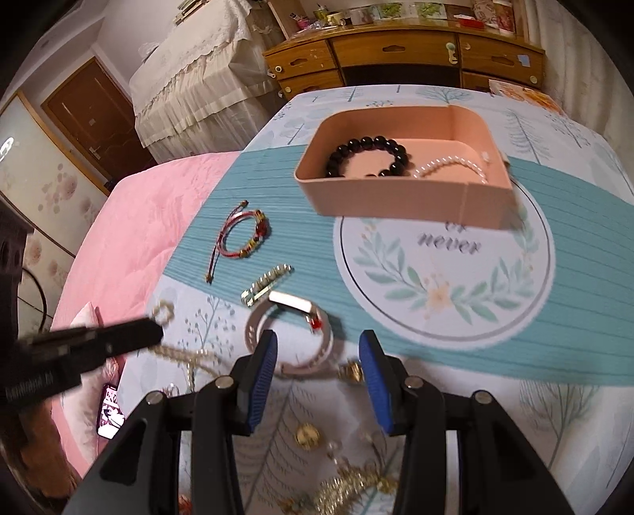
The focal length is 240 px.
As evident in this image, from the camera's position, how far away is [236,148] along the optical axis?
131.3 centimetres

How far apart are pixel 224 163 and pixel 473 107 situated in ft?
2.10

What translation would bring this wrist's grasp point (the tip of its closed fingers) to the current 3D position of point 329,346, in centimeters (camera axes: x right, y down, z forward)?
(0.7, 1.5, 3.6)

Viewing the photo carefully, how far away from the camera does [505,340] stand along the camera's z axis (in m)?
0.12

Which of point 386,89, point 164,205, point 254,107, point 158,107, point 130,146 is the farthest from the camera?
point 130,146

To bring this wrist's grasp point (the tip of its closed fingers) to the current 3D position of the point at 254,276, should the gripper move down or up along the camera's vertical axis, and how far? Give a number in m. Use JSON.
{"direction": "up", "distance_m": 0.033}

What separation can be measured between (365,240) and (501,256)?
115mm

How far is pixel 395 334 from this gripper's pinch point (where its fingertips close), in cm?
5.9

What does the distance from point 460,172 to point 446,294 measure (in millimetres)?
130

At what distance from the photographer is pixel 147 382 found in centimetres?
21.0

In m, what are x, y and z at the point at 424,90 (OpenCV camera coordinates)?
(0.179, -0.306, 0.290)

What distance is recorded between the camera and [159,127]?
1.31 metres

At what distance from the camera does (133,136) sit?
6.671ft

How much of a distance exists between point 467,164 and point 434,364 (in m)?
0.19

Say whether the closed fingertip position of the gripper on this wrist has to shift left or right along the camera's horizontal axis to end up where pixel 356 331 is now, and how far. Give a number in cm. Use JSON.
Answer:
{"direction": "right", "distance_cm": 2.6}

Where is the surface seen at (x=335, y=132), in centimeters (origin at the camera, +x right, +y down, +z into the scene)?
(1.9, -16.1, 24.4)

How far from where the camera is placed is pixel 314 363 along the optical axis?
0.16m

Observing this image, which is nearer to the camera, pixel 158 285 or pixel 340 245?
pixel 340 245

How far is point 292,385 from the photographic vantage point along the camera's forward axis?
163 mm

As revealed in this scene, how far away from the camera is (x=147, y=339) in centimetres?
11.8

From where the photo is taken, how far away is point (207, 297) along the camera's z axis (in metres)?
0.23

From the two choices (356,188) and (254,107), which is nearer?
(356,188)

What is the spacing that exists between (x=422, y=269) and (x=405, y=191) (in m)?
0.06

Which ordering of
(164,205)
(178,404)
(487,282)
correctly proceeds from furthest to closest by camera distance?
(164,205)
(487,282)
(178,404)

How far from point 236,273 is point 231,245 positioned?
0.129 feet

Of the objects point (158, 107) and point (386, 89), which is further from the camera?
point (158, 107)

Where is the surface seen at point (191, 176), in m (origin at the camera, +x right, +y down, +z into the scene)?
(-0.413, -0.317, 0.669)
